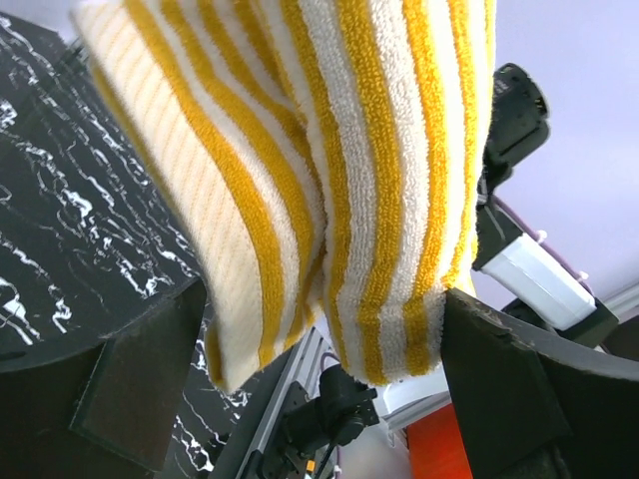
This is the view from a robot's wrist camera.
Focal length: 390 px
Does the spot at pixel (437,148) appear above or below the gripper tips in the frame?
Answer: The spot at pixel (437,148) appears above the gripper tips in the frame.
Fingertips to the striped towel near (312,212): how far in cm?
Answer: It measures 4.7 cm.
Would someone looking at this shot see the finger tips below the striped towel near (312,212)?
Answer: Yes.
